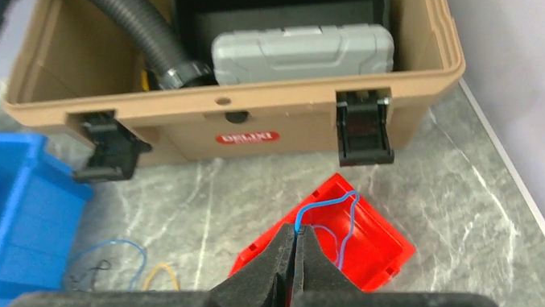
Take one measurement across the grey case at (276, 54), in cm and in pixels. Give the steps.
True size ~ 19.6 cm
Edge pixels: (212, 59), (393, 45)
Apparent size = sqrt((393 - 212)**2 + (59 - 45)**2) = 182 px
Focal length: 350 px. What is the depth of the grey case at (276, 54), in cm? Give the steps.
Depth = focal length * true size / apparent size = 350 * 19.6 / 182 = 37.7 cm
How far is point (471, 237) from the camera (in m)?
0.43
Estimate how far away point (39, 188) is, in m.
0.40
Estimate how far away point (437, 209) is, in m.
0.45
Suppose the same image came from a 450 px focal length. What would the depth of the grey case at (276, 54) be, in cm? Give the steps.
Depth = focal length * true size / apparent size = 450 * 19.6 / 182 = 48.5 cm
